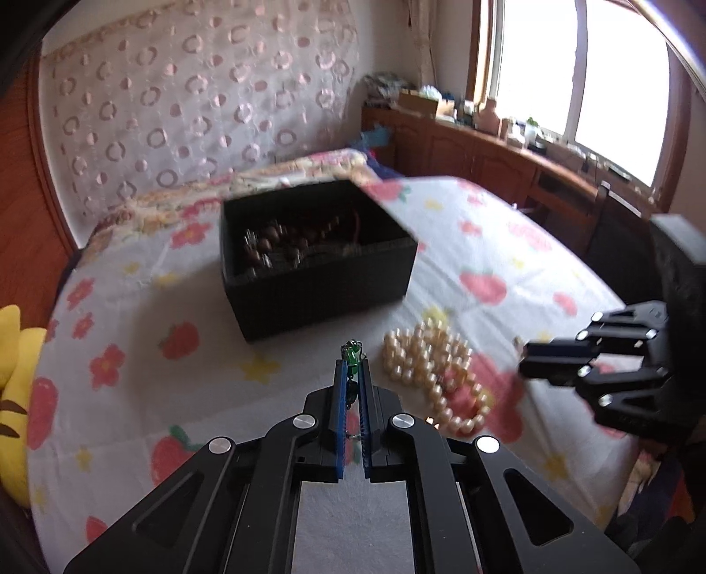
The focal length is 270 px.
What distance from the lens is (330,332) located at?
0.626ft

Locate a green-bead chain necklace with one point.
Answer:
[352,356]

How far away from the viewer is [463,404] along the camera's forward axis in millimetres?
153

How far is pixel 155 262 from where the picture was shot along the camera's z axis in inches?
9.49

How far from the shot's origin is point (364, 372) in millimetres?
108

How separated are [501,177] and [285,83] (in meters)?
1.563

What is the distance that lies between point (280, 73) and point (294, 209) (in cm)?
191.3

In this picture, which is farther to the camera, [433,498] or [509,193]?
[509,193]

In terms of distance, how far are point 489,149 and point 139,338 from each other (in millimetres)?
1551

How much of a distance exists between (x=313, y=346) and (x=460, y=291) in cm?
13.7

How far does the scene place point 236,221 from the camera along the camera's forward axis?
0.227 m

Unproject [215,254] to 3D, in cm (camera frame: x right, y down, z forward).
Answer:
(-14.1, -4.8, 25.2)

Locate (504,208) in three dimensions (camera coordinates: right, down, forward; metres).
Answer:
(0.246, -0.149, 0.373)

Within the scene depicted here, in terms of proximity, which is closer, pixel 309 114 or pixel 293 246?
pixel 293 246

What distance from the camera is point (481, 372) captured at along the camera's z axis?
0.170 m

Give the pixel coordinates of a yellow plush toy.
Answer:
(13, 345)

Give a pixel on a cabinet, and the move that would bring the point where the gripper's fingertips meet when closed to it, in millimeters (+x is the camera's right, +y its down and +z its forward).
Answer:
[486,159], offset (712, -785, 1050)

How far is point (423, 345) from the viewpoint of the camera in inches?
6.73

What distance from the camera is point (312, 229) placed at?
0.864 feet
